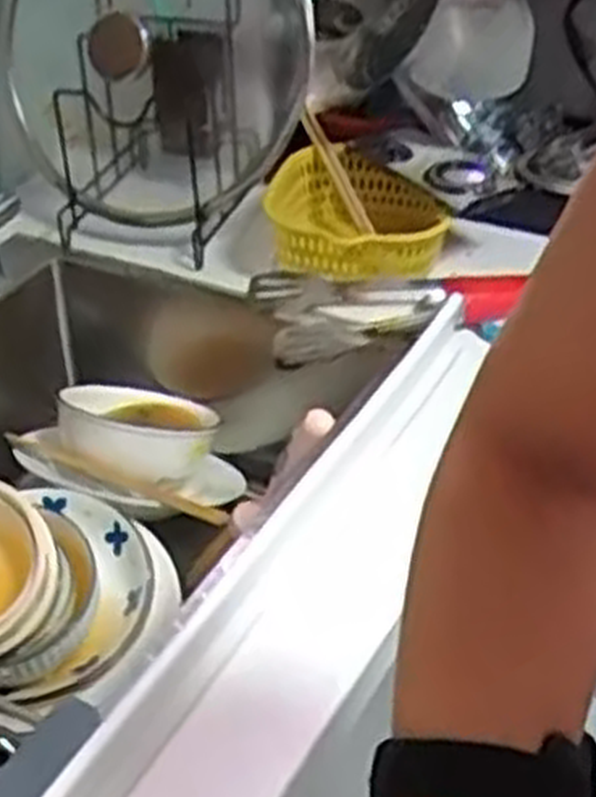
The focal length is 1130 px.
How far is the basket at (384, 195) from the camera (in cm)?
101.7
